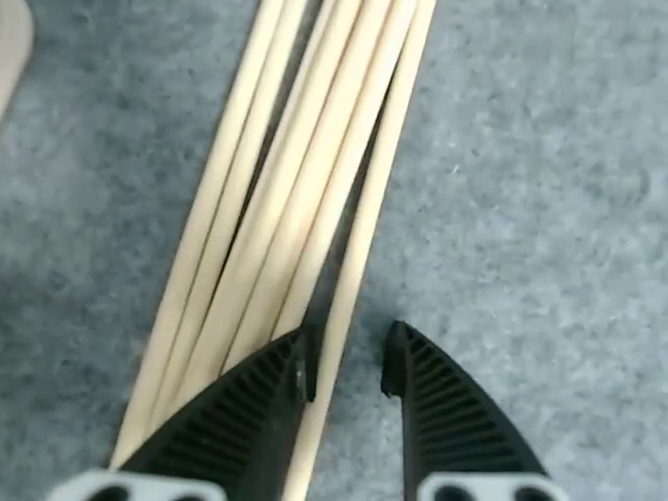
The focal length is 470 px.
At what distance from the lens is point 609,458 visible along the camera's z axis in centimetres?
12.0

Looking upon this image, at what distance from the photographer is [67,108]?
12.3cm

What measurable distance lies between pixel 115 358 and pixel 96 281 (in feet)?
0.066

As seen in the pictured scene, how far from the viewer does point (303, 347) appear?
0.112 m

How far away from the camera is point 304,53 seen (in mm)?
124

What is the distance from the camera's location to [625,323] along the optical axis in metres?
0.122

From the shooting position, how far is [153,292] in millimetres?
121

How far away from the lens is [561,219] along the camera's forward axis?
0.123 metres

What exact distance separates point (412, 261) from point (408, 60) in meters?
0.052

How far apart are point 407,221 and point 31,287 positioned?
0.098 m

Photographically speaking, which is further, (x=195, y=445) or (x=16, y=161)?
(x=16, y=161)

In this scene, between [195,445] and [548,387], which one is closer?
[195,445]

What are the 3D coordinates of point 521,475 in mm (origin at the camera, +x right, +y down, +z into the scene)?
(29, 37, 77)

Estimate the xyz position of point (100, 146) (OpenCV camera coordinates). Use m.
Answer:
(-0.064, -0.027, 0.123)

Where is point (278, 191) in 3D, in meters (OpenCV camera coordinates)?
(-0.018, -0.015, 0.121)

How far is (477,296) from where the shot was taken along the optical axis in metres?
0.121

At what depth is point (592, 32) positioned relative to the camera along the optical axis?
0.413ft

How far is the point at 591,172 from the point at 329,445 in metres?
0.098

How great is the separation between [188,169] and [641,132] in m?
0.119

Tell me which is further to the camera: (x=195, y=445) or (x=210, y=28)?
(x=210, y=28)
